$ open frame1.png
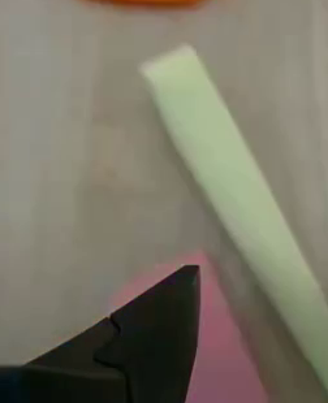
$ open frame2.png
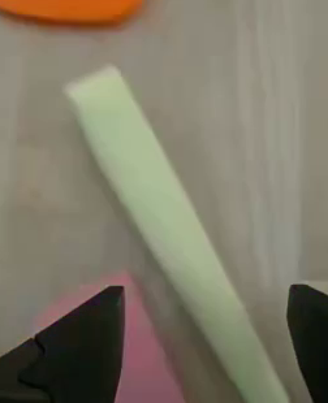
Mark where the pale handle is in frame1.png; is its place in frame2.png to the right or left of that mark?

left

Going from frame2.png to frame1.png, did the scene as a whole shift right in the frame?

yes

